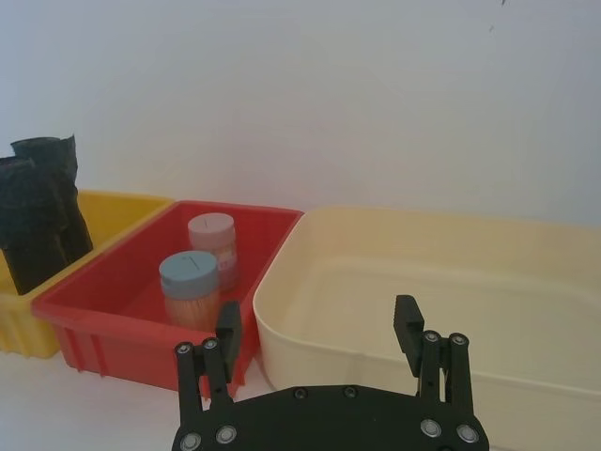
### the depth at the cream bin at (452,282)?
44.5 centimeters

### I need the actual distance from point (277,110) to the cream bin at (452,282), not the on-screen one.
31.0 centimeters

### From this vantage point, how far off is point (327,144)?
49.4 centimeters

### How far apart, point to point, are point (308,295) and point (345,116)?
23.0 centimeters

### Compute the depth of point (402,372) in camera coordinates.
22.9 centimeters

